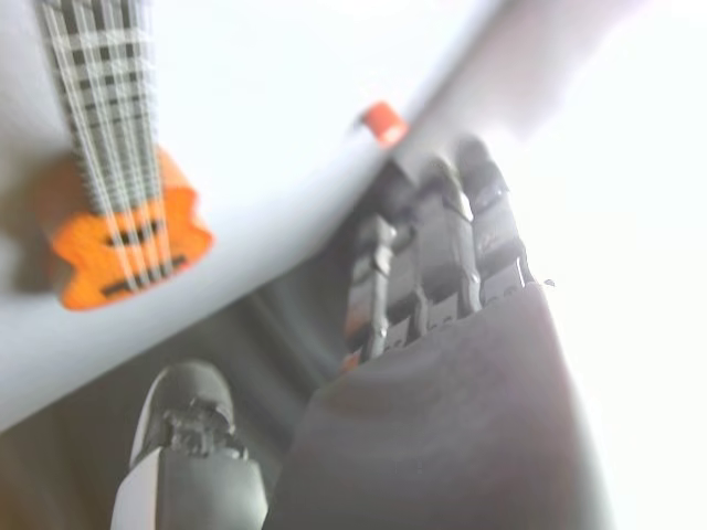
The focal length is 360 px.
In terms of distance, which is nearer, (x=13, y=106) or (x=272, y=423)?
(x=13, y=106)

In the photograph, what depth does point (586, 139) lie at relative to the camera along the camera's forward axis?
0.348m

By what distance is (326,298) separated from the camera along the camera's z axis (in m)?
0.715

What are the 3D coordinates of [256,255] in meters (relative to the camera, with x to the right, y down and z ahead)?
(-0.163, -0.027, 0.498)

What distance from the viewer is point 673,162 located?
1.075ft

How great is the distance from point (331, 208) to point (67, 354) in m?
0.363

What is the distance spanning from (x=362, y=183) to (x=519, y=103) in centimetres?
23.7

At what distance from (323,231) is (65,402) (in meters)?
0.462

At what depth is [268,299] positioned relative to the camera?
667 mm

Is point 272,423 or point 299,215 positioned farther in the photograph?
point 272,423

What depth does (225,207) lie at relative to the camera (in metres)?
0.326

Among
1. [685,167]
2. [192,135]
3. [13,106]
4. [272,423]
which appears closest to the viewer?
[13,106]

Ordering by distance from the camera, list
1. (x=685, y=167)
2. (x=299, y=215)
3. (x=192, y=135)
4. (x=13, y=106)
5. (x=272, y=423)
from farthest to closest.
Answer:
(x=272, y=423) > (x=299, y=215) > (x=685, y=167) > (x=192, y=135) > (x=13, y=106)

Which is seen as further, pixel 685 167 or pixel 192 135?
pixel 685 167

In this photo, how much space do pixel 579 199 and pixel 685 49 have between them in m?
0.165

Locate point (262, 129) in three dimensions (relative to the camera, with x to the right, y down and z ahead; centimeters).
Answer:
(-8.1, -10.5, 26.0)

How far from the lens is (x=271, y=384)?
25.23 inches

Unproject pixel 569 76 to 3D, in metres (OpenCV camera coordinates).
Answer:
(0.172, -0.175, 0.314)

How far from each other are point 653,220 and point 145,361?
2.355 feet

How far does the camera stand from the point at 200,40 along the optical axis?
167 millimetres

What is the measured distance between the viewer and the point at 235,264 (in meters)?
0.479

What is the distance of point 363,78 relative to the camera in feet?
0.934

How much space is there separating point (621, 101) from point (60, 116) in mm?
393
